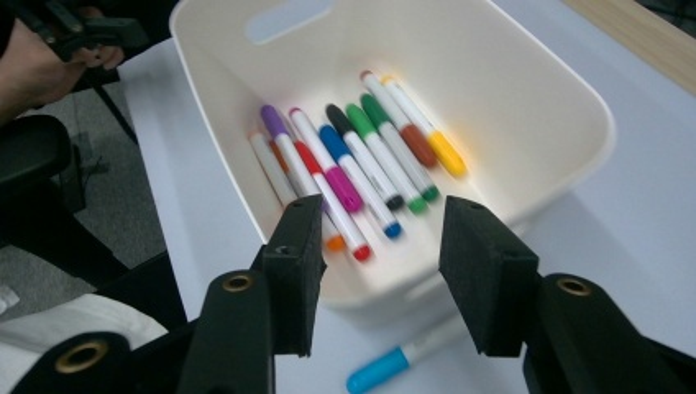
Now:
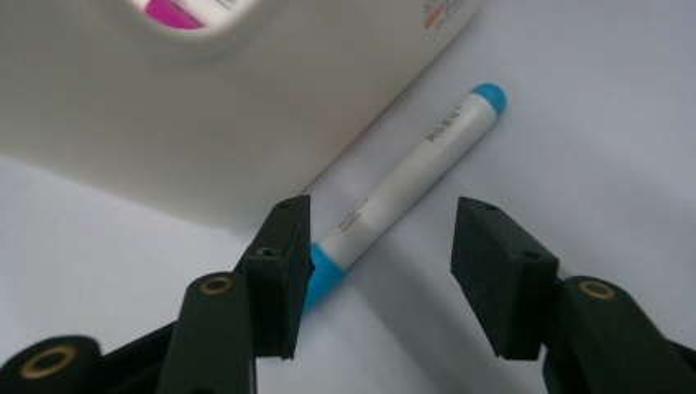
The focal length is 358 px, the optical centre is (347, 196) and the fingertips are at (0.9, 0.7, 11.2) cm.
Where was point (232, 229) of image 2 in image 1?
[355, 325]
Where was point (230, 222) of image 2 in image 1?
[354, 318]
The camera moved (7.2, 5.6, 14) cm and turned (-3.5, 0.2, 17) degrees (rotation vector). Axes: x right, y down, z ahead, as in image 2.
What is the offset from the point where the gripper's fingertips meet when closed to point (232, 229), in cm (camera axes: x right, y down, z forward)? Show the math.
In image 1: (355, 325)
Lens distortion: small
With the camera's turn undone = (355, 325) rotated by (3.5, -0.2, -17) degrees = (387, 293)
Parallax in x = 387 - 232 = 155 px
Pixels from centre = 387 - 347 = 40 px
Depth = (focal length * move right - pixels from centre * move ahead) / parallax = (358 * 7.2 - 40 * 14) / 155 = (2577.6 - 560) / 155 = 2017.6 / 155 = 13.0 cm
Right of the camera = (x - centre x) * depth / focal length = (232 - 347) * 13.0 / 358 = -4.2 cm
Down from the camera = (y - centre y) * depth / focal length = (229 - 196) * 13.0 / 358 = 1.2 cm
From the fingertips = (right, down, depth) - fingertips = (-4.2, 1.2, 13.0) - (0.9, 0.7, 11.2) = (-5.1, 0.5, 1.8) cm
Between the fingers? no
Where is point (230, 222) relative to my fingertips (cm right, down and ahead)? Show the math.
In image 1: (354, 318)
Lens distortion: small
With the camera's turn undone = (354, 318) rotated by (3.5, -0.2, -17) degrees = (384, 287)
Parallax in x = 384 - 230 = 154 px
Pixels from centre = 384 - 347 = 37 px
Depth = (focal length * move right - pixels from centre * move ahead) / parallax = (358 * 7.2 - 37 * 14) / 154 = (2577.6 - 518) / 154 = 2059.6 / 154 = 13.4 cm
Right of the camera = (x - centre x) * depth / focal length = (230 - 347) * 13.4 / 358 = -4.4 cm
Down from the camera = (y - centre y) * depth / focal length = (222 - 196) * 13.4 / 358 = 1.0 cm
From the fingertips = (right, down, depth) - fingertips = (-4.4, 1.0, 13.4) - (0.9, 0.7, 11.2) = (-5.3, 0.3, 2.2) cm
Between the fingers? no
